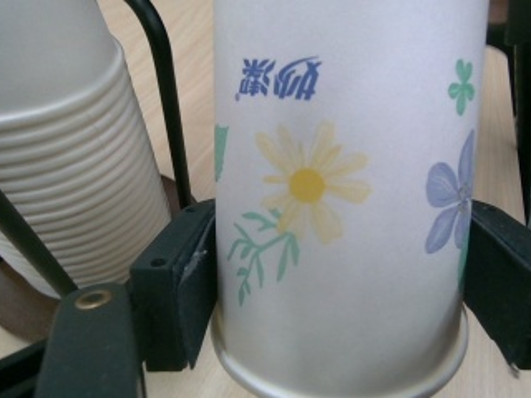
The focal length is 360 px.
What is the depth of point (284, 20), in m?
0.05
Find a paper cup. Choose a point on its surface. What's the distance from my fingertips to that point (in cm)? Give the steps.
Where the fingertips would meet: pixel (333, 223), depth ≈ 11.4 cm
Paper cup: pixel (347, 77), depth ≈ 5.2 cm
Ahead = object depth - fingertip depth = 5.2 - 11.4 = -6.2 cm
Right of the fingertips ≈ -0.3 cm
Down from the fingertips ≈ -2.5 cm
Total distance = √(ahead² + right² + down²) = √((-6.2)² + (-0.3)² + (-2.5)²) = 6.7 cm
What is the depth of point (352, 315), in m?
0.06
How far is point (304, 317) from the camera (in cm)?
6.0
